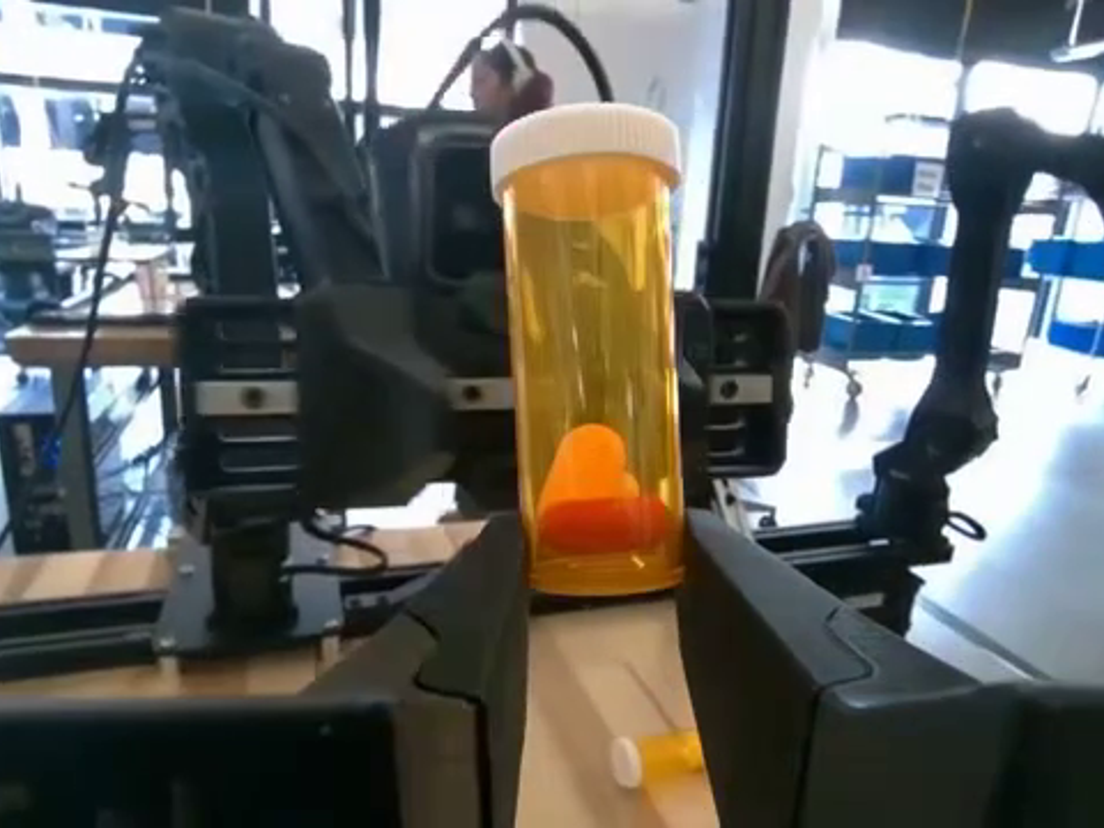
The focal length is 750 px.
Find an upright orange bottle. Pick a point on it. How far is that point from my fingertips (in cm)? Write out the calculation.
Where the fingertips would meet: at (594, 551), depth ≈ 11.0 cm
Upright orange bottle: at (585, 343), depth ≈ 9.7 cm
Forward = object depth − fingertip depth = 9.7 − 11.0 = -1.3 cm
Right of the fingertips ≈ -0.2 cm
Down from the fingertips ≈ -2.9 cm
Total distance = √(forward² + right² + down²) = √((-1.3)² + (-0.2)² + (-2.9)²) = 3.2 cm
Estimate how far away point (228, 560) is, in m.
0.52
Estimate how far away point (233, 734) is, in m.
0.04
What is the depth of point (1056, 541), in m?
2.75
